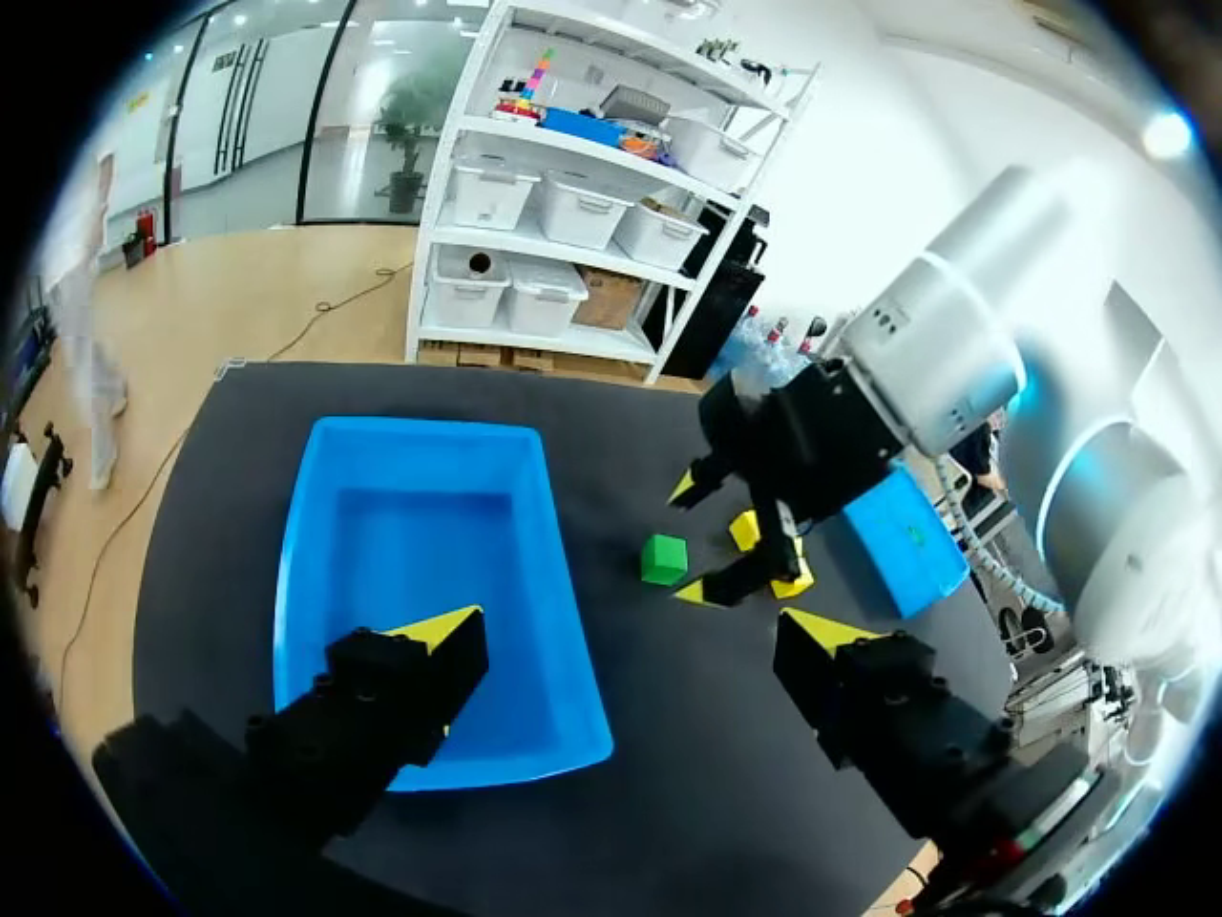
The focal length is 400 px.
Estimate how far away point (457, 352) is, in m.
1.480
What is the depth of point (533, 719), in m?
0.218
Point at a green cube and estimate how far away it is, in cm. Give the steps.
Pixel: (663, 558)
Opposite edges: (664, 535), (664, 585)
Size in pixels = 585 - 535 = 50 px
Real size ≈ 4.2 cm
Depth = focal length * real size / size in pixels = 400 * 4.2 / 50 = 33.6 cm
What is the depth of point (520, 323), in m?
1.483
